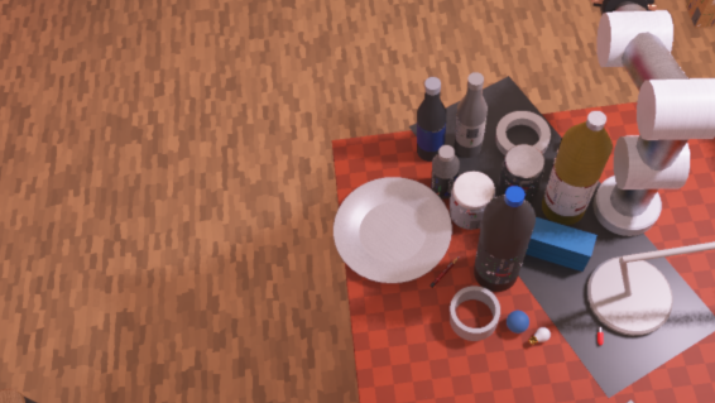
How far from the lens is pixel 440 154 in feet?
4.52

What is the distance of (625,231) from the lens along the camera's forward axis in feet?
4.60

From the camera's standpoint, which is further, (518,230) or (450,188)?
(450,188)

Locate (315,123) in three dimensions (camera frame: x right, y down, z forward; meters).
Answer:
(-0.158, -0.293, 2.684)

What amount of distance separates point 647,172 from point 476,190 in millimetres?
312

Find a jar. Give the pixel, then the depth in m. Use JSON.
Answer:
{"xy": [470, 198], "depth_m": 1.375}

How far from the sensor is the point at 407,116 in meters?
2.67

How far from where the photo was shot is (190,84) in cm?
281.7

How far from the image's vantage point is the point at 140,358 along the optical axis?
2289mm

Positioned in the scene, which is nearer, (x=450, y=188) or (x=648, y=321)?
(x=648, y=321)

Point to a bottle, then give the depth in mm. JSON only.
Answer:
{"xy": [577, 169], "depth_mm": 1259}

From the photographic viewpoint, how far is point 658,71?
116.8cm

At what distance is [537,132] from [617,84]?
51.14 inches

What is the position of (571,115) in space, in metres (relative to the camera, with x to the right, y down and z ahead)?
(0.474, -0.190, 1.570)

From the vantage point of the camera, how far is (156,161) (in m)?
2.65

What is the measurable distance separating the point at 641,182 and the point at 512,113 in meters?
0.37

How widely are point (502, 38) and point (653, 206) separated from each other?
61.17 inches

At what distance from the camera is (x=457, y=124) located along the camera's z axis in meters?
1.46
